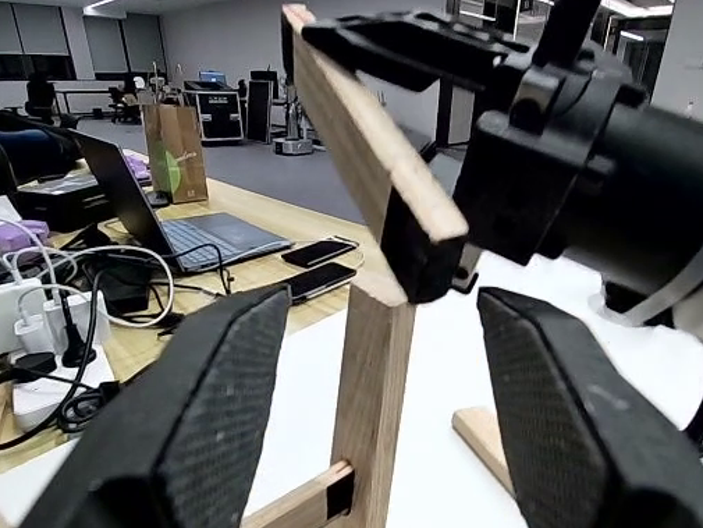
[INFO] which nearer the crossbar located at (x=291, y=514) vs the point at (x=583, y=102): point at (x=583, y=102)
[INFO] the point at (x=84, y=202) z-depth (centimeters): 111.6
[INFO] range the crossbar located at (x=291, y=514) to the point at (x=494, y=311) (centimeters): 16.8
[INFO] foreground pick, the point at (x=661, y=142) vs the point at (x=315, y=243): point at (x=661, y=142)
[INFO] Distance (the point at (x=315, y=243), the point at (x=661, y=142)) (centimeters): 92.9
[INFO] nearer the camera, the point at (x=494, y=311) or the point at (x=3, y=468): point at (x=494, y=311)
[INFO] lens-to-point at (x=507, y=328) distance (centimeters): 8.1
